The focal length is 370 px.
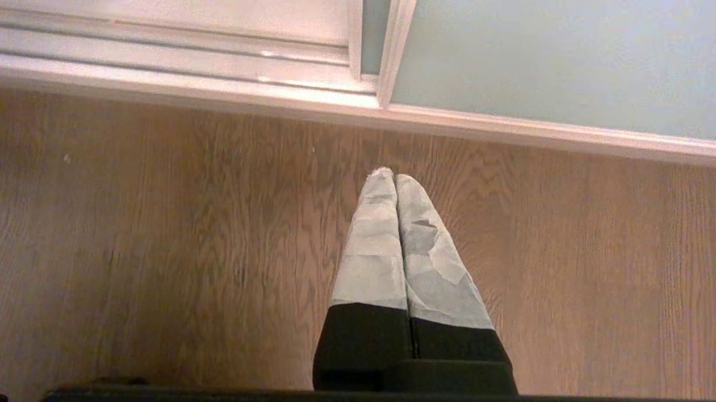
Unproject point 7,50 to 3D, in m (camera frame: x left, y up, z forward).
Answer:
(0.539, 0.232, 0.560)

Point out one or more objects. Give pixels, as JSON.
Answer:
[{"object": "sliding wardrobe door", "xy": [220, 12]}]

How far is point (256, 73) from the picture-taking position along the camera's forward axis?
0.564 m

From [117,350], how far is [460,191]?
633mm

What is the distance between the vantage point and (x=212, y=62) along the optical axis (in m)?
0.563

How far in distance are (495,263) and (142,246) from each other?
60.2 cm

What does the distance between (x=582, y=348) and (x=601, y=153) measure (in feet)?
1.142

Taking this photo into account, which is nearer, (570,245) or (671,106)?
(671,106)

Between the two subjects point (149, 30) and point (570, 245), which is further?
point (570, 245)

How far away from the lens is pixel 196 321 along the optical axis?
23.67 inches

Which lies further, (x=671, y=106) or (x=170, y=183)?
(x=170, y=183)

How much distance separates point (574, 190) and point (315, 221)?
46.5 cm

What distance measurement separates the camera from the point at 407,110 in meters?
0.556

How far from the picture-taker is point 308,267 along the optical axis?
2.015 ft

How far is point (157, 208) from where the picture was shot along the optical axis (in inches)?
24.16

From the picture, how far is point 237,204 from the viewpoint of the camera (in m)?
0.618

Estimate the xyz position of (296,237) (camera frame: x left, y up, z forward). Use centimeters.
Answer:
(10.4, -6.1, 61.7)

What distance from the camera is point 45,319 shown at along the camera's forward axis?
0.594m
